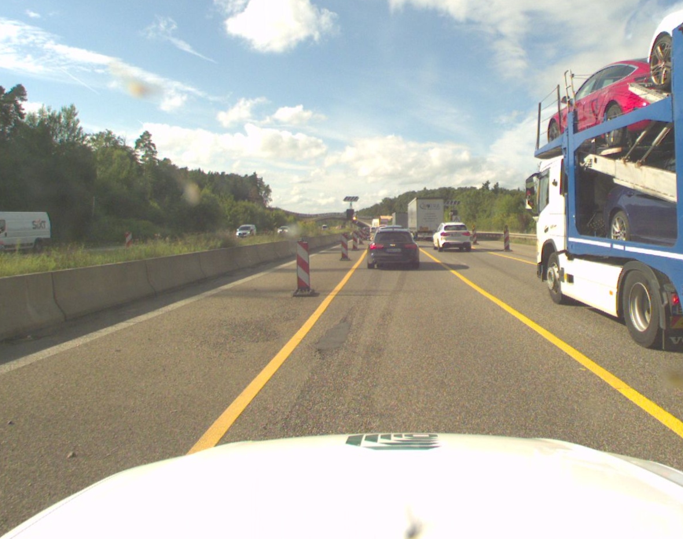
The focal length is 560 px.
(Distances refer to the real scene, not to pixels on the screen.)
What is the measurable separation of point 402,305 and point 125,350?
17.0 feet

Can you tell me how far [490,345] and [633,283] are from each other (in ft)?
6.50

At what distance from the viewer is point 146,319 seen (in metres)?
9.85

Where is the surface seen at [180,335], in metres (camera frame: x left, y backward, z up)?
(2.24, -8.27, -0.89)

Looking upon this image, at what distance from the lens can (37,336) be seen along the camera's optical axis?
860 cm

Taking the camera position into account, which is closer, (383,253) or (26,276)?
(26,276)

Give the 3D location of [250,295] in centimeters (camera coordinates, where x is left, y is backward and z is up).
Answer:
(198, -1280, -54)

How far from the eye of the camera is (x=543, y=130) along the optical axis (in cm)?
1070

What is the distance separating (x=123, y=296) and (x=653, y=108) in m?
10.2

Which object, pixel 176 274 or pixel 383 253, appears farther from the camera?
pixel 383 253

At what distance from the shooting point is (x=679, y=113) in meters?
5.41

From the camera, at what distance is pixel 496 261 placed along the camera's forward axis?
22962mm

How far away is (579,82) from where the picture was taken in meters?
8.41

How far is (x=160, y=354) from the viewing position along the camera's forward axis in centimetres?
716

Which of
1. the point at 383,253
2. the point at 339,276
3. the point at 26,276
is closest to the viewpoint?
the point at 26,276

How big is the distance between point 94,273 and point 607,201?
9.50 m

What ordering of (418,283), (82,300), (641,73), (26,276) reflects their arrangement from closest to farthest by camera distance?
1. (641,73)
2. (26,276)
3. (82,300)
4. (418,283)

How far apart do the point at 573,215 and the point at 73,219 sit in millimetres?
48911

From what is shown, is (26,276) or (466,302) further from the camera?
(466,302)

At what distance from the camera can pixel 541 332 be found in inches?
305

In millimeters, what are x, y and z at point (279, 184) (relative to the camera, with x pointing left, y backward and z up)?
(1314, -12372, 1865)

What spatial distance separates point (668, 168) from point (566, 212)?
3.44m

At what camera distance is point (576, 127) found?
851 cm
